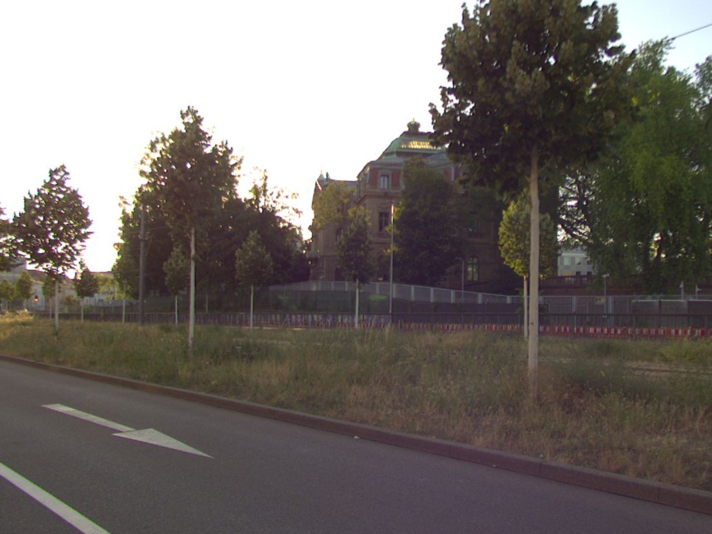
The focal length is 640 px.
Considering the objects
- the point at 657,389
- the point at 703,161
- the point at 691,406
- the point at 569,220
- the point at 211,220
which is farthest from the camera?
the point at 569,220

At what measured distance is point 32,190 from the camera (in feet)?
74.8

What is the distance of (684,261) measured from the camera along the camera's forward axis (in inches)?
1802

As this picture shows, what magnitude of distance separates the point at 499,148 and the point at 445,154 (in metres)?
1.22

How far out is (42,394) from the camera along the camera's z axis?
11.1m

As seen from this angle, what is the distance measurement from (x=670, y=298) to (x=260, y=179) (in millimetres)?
44569

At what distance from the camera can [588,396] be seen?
306 inches

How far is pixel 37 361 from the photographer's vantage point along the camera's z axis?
1694cm

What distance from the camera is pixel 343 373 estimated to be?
10.6 m

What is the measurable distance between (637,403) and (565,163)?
9.74ft

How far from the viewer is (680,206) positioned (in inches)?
2003

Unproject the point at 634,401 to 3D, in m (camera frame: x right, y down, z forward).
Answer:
(3.11, 1.46, 7.03)

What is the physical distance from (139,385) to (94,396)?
86 centimetres

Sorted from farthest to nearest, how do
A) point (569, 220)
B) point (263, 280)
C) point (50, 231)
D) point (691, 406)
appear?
point (569, 220)
point (263, 280)
point (50, 231)
point (691, 406)

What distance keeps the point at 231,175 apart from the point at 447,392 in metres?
9.48

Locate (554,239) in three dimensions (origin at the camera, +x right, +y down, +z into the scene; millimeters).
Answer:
(7505, -1022, 24200)

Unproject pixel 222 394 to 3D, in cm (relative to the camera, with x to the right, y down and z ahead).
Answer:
(-207, 193, 1004)

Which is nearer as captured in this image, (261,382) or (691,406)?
(691,406)

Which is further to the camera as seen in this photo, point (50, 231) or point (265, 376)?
point (50, 231)

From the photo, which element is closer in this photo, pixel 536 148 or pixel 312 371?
pixel 536 148

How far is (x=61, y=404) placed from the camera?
994 centimetres

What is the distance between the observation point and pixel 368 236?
3216cm

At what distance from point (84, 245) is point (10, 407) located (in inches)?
583
